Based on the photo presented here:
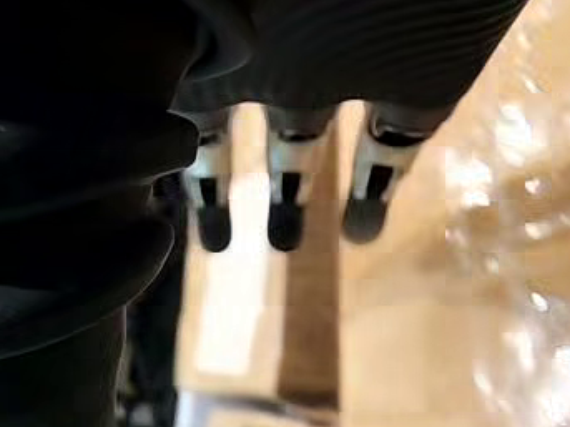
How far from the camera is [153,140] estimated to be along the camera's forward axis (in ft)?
0.186

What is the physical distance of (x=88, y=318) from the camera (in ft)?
0.174

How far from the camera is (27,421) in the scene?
54mm

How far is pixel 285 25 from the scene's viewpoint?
0.073 meters

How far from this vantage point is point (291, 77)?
3.36 inches

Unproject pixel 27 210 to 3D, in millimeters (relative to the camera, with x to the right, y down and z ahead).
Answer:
(-24, 0, 45)

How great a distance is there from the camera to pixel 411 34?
77 millimetres

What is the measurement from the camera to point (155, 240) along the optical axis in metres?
0.064

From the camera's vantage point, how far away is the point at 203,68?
0.226ft

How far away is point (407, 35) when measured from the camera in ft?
0.253

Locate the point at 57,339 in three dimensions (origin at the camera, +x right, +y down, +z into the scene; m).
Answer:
(-0.025, 0.014, 0.051)
